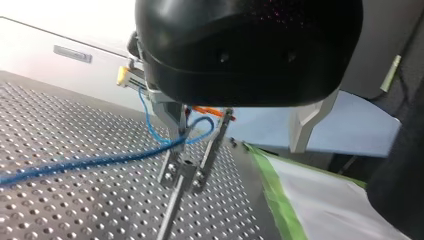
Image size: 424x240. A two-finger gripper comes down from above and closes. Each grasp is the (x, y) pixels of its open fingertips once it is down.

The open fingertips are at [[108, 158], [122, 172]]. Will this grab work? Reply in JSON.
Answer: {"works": false, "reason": "misses"}

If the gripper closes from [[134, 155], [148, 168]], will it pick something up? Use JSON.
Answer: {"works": true}

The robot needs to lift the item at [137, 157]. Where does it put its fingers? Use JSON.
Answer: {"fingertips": [[126, 154], [138, 170]]}

